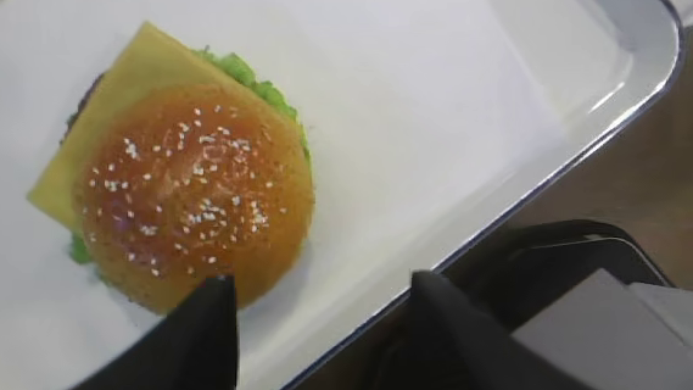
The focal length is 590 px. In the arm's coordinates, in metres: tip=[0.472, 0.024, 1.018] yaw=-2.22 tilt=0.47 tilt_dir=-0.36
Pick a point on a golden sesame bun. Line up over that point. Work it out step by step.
Golden sesame bun: pixel (194, 198)
Spot straight below the gripper: (364, 286)
Offset right in the picture ≈ -0.056 m
Offset up in the picture ≈ 0.036 m
Picture right, in the arm's axes = (cos(yaw), sin(yaw)) = (cos(-2.22), sin(-2.22)) = (-0.605, -0.797)
Picture up, in the arm's axes = (-sin(yaw), cos(yaw)) = (0.797, -0.605)
Move = offset right · picture right + offset up · picture up = -0.056 · (-0.605, -0.797) + 0.036 · (0.797, -0.605) = (0.063, 0.023) m
New position = tip + move = (0.472, 0.024) + (0.063, 0.023) = (0.535, 0.047) m
Distance to move = √(0.063² + 0.023²) = 0.067 m
Already lined up (within 0.02 m)? 0.067 ≥ 0.02, so no
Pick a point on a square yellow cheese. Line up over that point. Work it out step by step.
Square yellow cheese: pixel (107, 96)
Spot straight below the gripper: (364, 286)
Offset right in the picture ≈ -0.101 m
Offset up in the picture ≈ 0.082 m
Picture right, in the arm's axes = (cos(yaw), sin(yaw)) = (cos(-2.22), sin(-2.22)) = (-0.605, -0.797)
Picture up, in the arm's axes = (-sin(yaw), cos(yaw)) = (0.797, -0.605)
Move = offset right · picture right + offset up · picture up = -0.101 · (-0.605, -0.797) + 0.082 · (0.797, -0.605) = (0.126, 0.031) m
New position = tip + move = (0.472, 0.024) + (0.126, 0.031) = (0.598, 0.055) m
Distance to move = √(0.126² + 0.031²) = 0.130 m
Already lined up (within 0.02 m)? 0.130 ≥ 0.02, so no
